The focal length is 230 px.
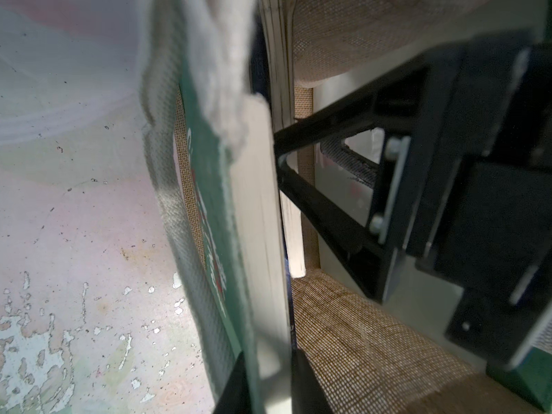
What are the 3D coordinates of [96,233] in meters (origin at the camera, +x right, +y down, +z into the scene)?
(-0.179, 0.025, 0.228)

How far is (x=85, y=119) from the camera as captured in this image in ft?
0.699

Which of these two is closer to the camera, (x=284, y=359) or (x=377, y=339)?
(x=284, y=359)

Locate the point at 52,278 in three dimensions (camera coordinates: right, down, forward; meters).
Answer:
(-0.215, 0.064, 0.217)

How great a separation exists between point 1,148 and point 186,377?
292mm

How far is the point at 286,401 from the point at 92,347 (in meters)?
0.263

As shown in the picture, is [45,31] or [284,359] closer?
[284,359]

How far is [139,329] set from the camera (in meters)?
0.257

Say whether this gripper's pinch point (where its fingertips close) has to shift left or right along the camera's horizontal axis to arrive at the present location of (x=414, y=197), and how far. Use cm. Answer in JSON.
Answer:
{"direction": "right", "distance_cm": 4.2}

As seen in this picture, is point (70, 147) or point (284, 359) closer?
point (284, 359)

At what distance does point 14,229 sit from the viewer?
0.202 m

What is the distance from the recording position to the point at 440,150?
0.063 meters

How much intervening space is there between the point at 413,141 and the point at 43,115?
0.281 m

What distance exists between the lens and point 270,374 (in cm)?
8.0

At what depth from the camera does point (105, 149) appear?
0.730 feet

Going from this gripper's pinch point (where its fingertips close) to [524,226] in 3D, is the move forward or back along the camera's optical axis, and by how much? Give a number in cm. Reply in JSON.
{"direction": "back", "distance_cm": 4.1}

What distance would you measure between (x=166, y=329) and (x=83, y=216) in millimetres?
147

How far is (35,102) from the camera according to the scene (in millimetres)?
198

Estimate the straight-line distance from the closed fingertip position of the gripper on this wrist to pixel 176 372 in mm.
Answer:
265

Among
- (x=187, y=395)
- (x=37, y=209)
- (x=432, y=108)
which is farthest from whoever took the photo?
(x=187, y=395)

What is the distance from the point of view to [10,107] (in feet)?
0.629

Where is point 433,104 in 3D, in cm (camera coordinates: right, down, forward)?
(4.2, -2.5, 6.3)

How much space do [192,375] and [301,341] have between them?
7.84 inches

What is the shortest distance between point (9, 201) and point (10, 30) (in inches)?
5.06

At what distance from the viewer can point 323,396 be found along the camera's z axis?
2.49 inches

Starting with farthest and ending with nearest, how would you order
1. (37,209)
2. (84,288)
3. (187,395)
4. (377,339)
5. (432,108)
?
(187,395) > (84,288) > (37,209) > (377,339) > (432,108)

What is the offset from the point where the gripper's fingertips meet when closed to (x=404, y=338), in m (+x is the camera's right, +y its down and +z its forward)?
(0.102, 0.042, 0.085)
